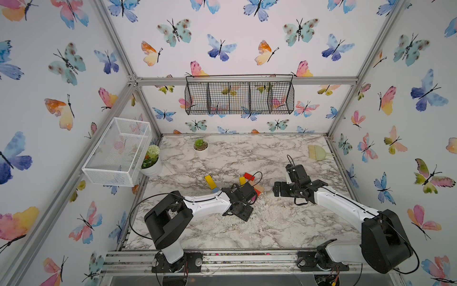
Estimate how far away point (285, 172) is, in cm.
103.7
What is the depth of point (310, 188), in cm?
62.2
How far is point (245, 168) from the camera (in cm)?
106.0
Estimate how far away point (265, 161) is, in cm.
109.1
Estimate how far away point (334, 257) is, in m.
0.620
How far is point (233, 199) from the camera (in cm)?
63.7
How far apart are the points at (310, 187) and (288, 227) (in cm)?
32.4
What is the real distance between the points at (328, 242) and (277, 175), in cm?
42.3
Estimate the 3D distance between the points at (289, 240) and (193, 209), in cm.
54.5
